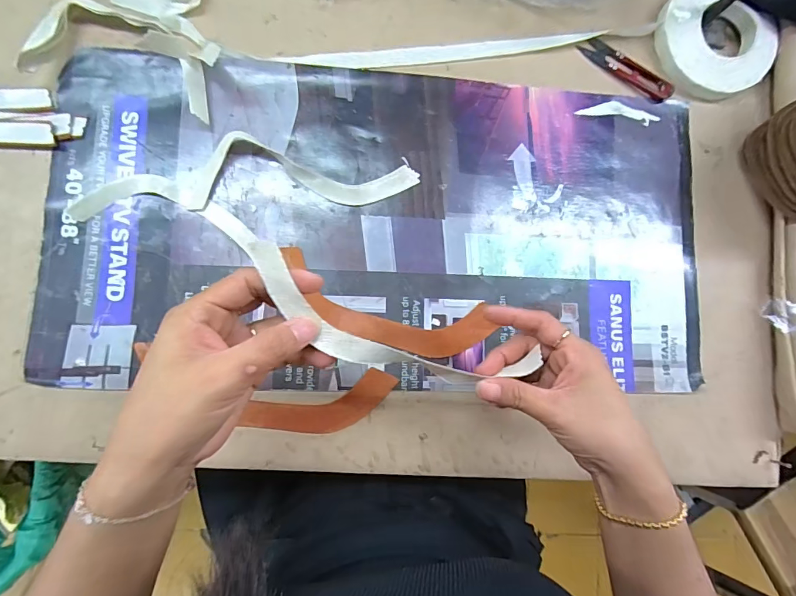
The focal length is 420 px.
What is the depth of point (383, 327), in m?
0.36
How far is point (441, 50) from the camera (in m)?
0.40
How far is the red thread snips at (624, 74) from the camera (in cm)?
41.0
